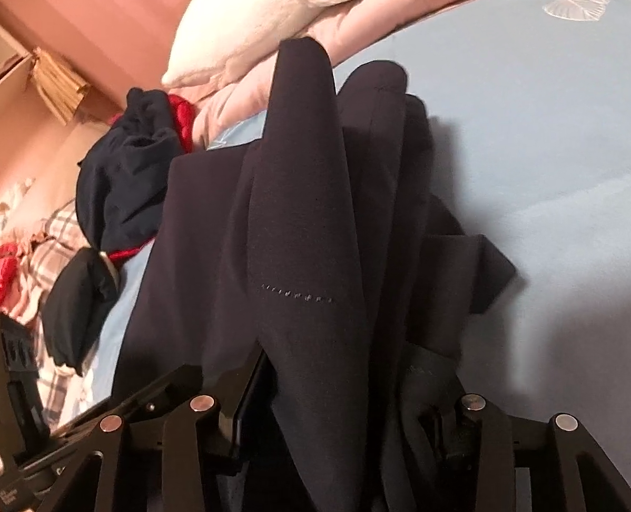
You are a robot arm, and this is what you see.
**Check the photo: how much farther is point [255, 103] than point [294, 358]?
a. 97.3 cm
b. 20.3 cm
c. 34.2 cm
d. 57.7 cm**
c. 34.2 cm

**Point [247, 107] closer than 20 cm to the lens?
a. No
b. Yes**
a. No

**Tell me how far into the scene point [422, 13] sits, measured from the camera.
a. 28.9 cm
b. 18.8 cm**
a. 28.9 cm

**What distance separates point [232, 424] from the camera?
a. 3.1 cm
b. 6.9 cm
c. 10.3 cm
d. 4.6 cm**
b. 6.9 cm

